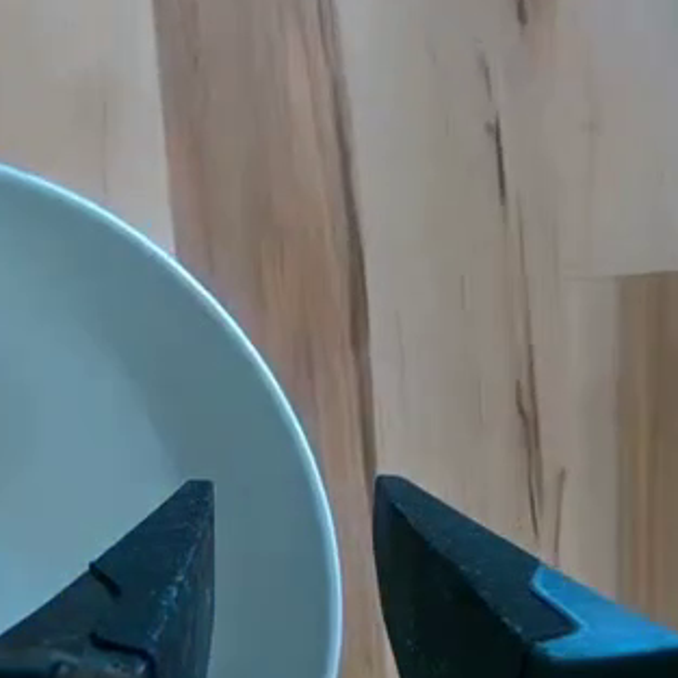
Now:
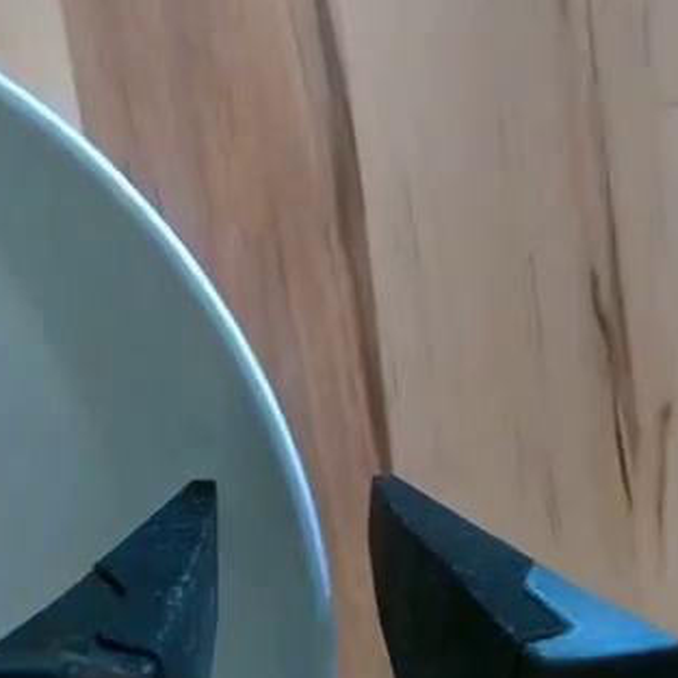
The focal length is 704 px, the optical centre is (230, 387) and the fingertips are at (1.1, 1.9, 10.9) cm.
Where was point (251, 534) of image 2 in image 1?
[277, 544]
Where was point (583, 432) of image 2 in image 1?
[508, 487]
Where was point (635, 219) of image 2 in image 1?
[545, 350]
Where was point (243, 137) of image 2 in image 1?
[289, 269]
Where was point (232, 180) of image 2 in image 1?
[279, 297]
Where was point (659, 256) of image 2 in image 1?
[559, 374]
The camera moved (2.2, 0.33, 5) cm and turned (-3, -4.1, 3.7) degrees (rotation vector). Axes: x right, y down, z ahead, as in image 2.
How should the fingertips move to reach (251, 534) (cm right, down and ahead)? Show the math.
Same point in image 1: (277, 544)
Lens distortion: small
Without the rotation = (277, 544) rotated by (3, 4.1, -3.7) degrees = (336, 502)
Disparity in x = 336 − 251 = 85 px
Pixels from centre = 336 − 230 = 106 px
Depth = (focal length × move right − pixels from centre × move ahead) ÷ disparity = (704 × 2.2 − 106 × 5) ÷ 85 = (1548.8 − 530) ÷ 85 = 1018.8 ÷ 85 = 12.0 cm
Right of the camera = (x − centre x) × depth ÷ focal length = (251 − 230) × 12.0 ÷ 704 = 0.4 cm
Down from the camera = (y − centre y) × depth ÷ focal length = (534 − 387) × 12.0 ÷ 704 = 2.5 cm
Offset = (right, down, depth) − fingertips = (0.4, 2.5, 12.0) − (1.1, 1.9, 10.9) = (-0.7, 0.6, 1.1) cm
Between the fingers? maybe
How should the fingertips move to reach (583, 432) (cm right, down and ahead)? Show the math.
Same point in image 1: (508, 487)
Lens distortion: small
Without the rotation = (508, 487) rotated by (3, 4.1, -3.7) degrees = (571, 432)
Disparity in x = 571 − 583 = -12 px
Pixels from centre = 571 − 230 = 341 px
Depth = (focal length × move right − pixels from centre × move ahead) ÷ disparity = (704 × 2.2 − 341 × 5) ÷ (-12) = (1548.8 − 1705) ÷ (-12) = -156.2 ÷ (-12) = 13.0 cm
Right of the camera = (x − centre x) × depth ÷ focal length = (583 − 230) × 13.0 ÷ 704 = 6.5 cm
Down from the camera = (y − centre y) × depth ÷ focal length = (432 − 387) × 13.0 ÷ 704 = 0.8 cm
Offset = (right, down, depth) − fingertips = (6.5, 0.8, 13.0) − (1.1, 1.9, 10.9) = (5.4, -1.1, 2.1) cm
Between the fingers? no
